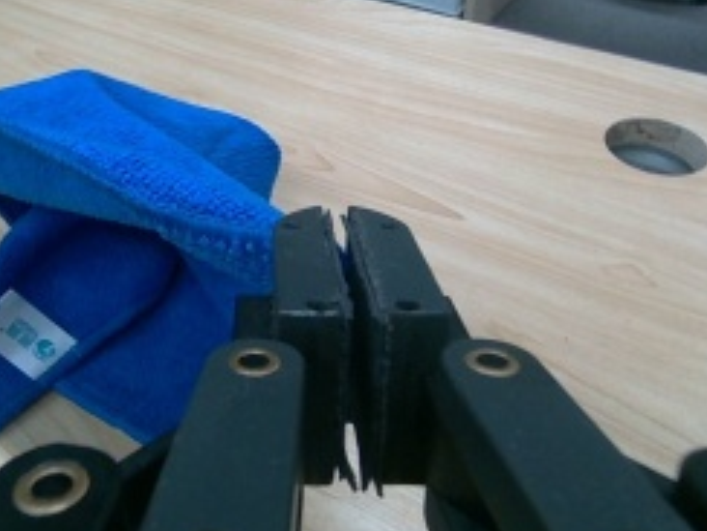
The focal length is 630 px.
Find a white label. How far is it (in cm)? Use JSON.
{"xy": [13, 329], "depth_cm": 24.5}
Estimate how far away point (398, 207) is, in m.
0.307
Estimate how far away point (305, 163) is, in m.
0.337
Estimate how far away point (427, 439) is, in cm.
7.7
